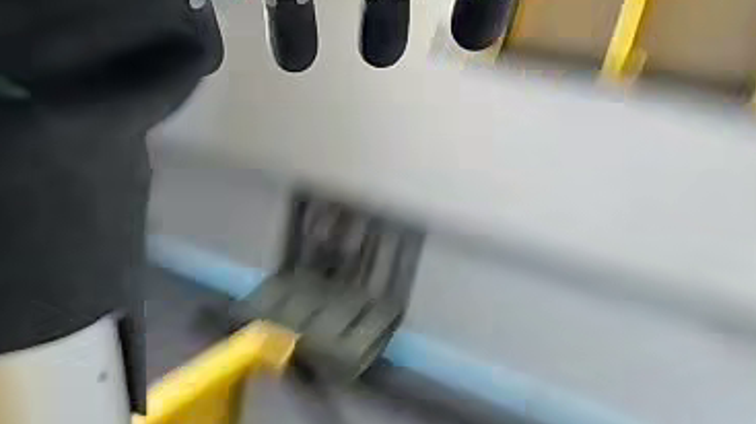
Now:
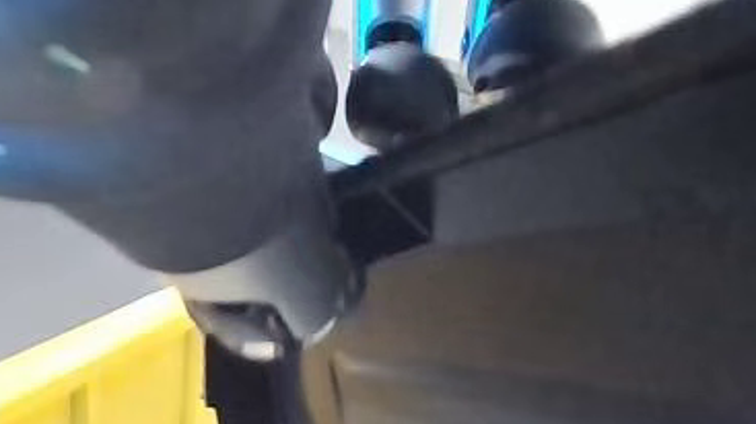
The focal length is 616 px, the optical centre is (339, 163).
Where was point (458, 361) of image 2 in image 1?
out of view
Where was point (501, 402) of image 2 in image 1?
out of view
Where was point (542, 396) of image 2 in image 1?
out of view
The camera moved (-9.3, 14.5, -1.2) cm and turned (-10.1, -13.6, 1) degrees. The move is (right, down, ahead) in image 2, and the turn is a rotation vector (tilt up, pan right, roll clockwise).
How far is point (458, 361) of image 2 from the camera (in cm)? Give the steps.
Match in image 1: out of view, so can't triangulate
Depth ≈ 10.9 cm
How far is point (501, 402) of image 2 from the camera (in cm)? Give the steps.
Match in image 1: out of view, so can't triangulate
Depth ≈ 10.1 cm
